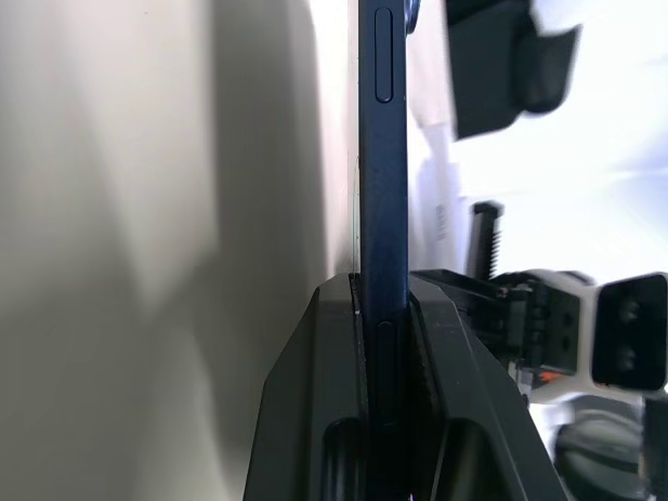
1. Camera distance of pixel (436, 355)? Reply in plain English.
Approximately 2.5 inches.
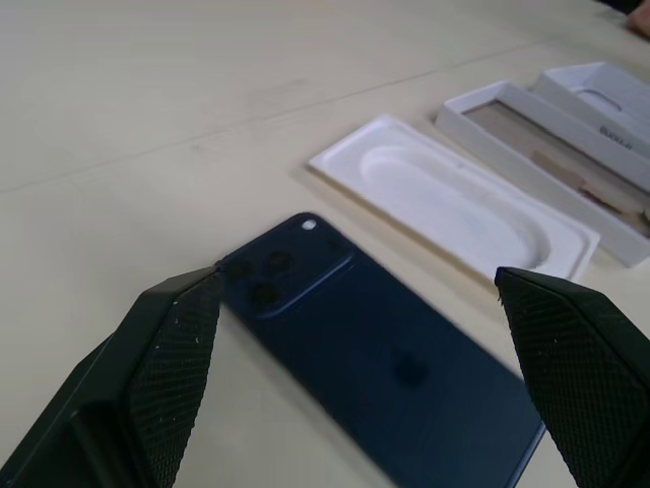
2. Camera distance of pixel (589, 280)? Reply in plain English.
Approximately 9.3 inches.
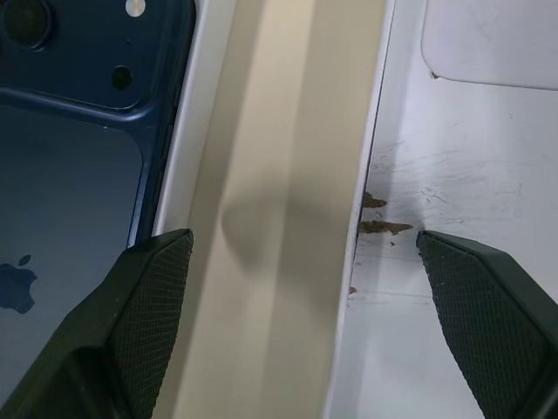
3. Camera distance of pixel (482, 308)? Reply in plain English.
Approximately 2.8 inches.
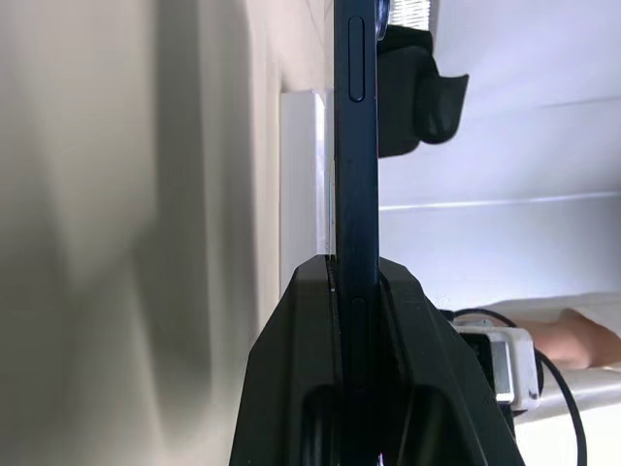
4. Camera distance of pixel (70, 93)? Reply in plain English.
Approximately 2.9 inches.
